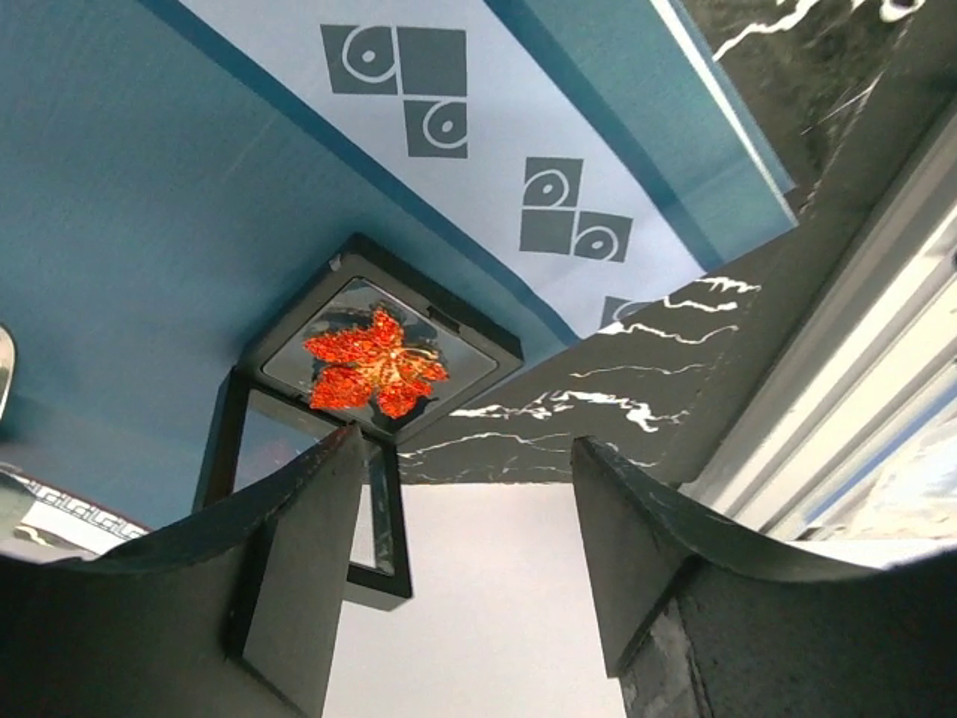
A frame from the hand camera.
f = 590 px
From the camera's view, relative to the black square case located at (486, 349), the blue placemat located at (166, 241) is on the left.
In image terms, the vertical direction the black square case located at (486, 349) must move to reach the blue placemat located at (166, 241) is up.
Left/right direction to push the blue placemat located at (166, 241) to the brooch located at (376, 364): right.
